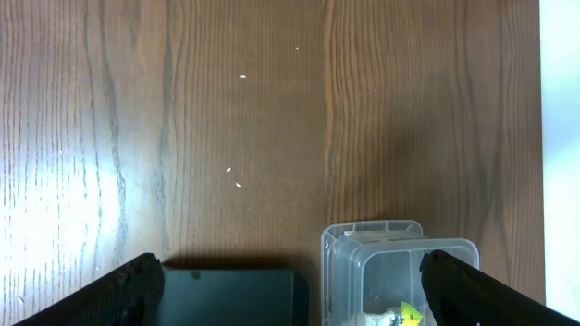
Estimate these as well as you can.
Compute the depth of the spot at x=183, y=117 in camera coordinates. Report lengths in metres. Format: JSON
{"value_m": 0.352}

Compute the depth of the spot at x=220, y=128 in camera coordinates. Report lengths in metres. Format: JSON
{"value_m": 0.361}

Compute the depth of the spot at x=478, y=83 in camera coordinates. Report lengths in metres. Format: JSON
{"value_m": 0.444}

